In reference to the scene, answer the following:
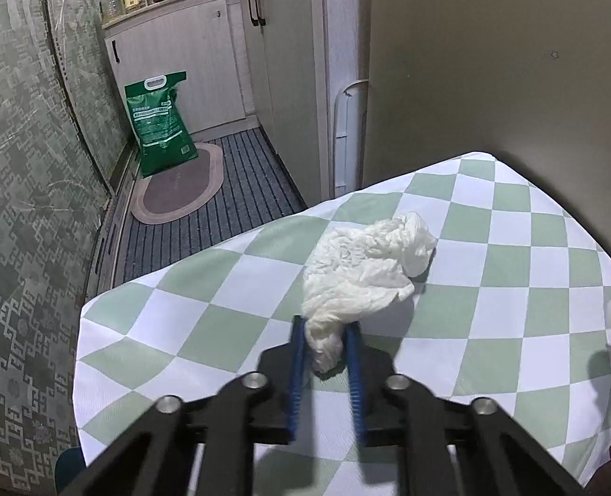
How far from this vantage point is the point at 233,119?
1.23 metres

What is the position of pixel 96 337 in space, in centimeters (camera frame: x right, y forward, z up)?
(-10.6, 11.2, -4.4)

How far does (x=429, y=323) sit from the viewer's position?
0.12 m

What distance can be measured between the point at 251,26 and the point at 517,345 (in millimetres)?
1104

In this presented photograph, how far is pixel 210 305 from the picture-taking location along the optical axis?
0.430 feet

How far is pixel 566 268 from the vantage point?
0.12 metres

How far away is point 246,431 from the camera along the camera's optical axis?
61 mm

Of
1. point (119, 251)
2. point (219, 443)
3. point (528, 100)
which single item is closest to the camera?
point (219, 443)

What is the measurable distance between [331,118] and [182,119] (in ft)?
3.18

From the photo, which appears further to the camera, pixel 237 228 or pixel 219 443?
pixel 237 228

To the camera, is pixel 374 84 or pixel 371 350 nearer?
pixel 371 350

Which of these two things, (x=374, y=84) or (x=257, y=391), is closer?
(x=257, y=391)

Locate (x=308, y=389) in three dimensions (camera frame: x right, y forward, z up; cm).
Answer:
(0.1, 10.6, -5.7)

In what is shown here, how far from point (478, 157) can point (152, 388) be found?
25.9 centimetres

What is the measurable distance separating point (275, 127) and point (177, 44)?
63.1 centimetres

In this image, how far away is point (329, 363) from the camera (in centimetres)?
10.7

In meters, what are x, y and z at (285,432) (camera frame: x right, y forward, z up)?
(-0.006, 0.064, -0.047)

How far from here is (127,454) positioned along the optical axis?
0.156ft

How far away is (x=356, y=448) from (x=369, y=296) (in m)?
0.06

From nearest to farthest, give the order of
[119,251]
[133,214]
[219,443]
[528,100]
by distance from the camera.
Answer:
[219,443]
[528,100]
[119,251]
[133,214]

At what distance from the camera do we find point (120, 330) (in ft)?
0.40

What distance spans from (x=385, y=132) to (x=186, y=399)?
1.372 ft

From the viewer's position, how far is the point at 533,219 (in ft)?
0.48
